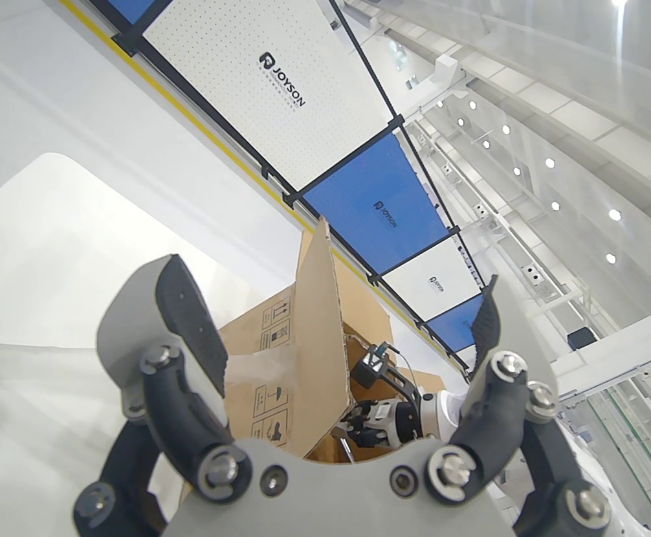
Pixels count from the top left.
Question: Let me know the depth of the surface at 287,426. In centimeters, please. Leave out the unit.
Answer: 29

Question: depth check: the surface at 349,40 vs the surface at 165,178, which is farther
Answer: surface at 349,40

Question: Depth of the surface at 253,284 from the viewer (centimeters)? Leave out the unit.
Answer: 169

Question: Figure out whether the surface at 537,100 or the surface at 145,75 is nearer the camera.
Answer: surface at 145,75

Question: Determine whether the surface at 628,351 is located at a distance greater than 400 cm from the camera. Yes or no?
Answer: Yes

